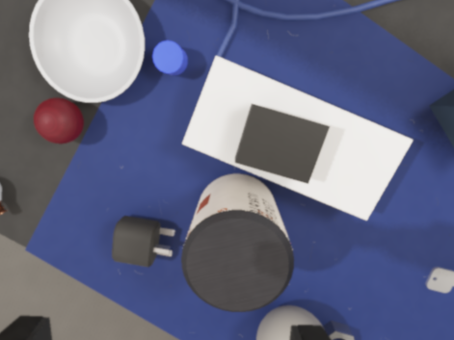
<question>Tell me which way, left or right, the TCP should go for the cylinder at column 170, row 58.</question>
<answer>left</answer>
<question>How far away does the box at column 344, row 153 sit from the point where this was shot? Roughly is fine.</question>
<answer>10 inches</answer>
<question>How far must I translate sideways so my jaws align with the ball at column 280, row 333? Roughly is fine.</question>
<answer>3 inches right</answer>
<question>In camera terms, does the TCP go up or down to point at the cylinder at column 170, row 58?</question>
<answer>up</answer>
<question>Gripper aimed at the block at column 280, row 143, within 2 inches? Yes or no?</question>
<answer>no</answer>
<question>Would you say the box at column 344, row 153 is left or right of the gripper?</question>
<answer>right</answer>
<question>How much reach is still needed along the approach axis to get level with the bowl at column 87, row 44? Roughly is fine.</question>
<answer>9 inches</answer>
<question>How far does the ball at column 58, row 120 sit to either side of the jaws? Roughly is fine.</question>
<answer>5 inches left</answer>
